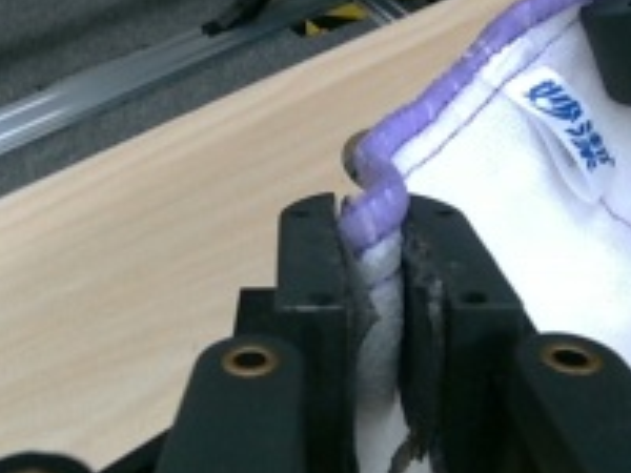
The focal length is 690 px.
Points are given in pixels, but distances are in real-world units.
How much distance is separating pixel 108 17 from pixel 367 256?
133.0 centimetres

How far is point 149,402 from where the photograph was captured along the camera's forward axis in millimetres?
275

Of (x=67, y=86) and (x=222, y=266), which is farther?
(x=67, y=86)

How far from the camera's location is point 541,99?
0.387 feet

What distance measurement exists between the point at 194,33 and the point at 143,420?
3.708 ft

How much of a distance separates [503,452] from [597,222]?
0.070 m

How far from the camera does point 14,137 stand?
1082 mm

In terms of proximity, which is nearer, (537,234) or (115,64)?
(537,234)

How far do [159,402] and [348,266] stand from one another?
8.10 inches

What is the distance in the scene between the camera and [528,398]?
0.064 m

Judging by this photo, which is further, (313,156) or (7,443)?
(313,156)

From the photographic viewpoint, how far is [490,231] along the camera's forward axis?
11.4cm

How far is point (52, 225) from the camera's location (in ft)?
1.027

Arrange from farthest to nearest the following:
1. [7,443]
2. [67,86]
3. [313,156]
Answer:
[67,86] → [313,156] → [7,443]

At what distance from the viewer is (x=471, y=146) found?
110 mm

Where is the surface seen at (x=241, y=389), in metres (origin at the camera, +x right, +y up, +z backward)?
(-0.007, -0.014, -0.066)

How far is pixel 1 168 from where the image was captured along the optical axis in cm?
106.2

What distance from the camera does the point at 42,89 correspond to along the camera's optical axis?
1.164m

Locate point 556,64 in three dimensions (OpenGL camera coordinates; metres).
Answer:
(0.043, 0.030, -0.120)

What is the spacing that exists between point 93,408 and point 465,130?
212 mm

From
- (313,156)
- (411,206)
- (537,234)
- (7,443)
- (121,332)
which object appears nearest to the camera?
(411,206)

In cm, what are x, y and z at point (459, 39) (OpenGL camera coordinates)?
(9.2, 12.7, -43.4)

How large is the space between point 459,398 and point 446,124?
0.157 ft
